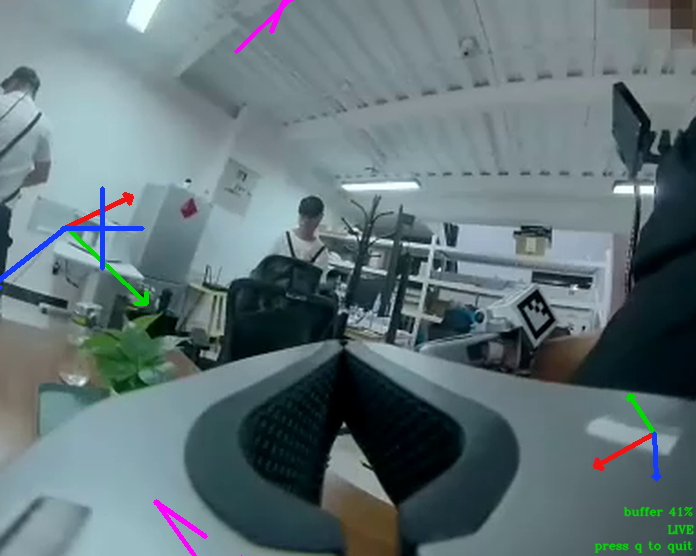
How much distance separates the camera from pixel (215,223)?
283 centimetres.
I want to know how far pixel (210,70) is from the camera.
224 centimetres.
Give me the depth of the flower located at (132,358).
40 centimetres.
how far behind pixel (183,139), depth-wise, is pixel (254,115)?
43 centimetres.
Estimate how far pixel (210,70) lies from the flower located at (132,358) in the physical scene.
323 centimetres.
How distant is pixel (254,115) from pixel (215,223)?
143 centimetres.
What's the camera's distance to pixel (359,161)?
373 centimetres.
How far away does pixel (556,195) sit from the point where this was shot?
280 centimetres.
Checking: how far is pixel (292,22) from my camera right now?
150 centimetres.
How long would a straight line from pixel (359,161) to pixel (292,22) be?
232 centimetres.
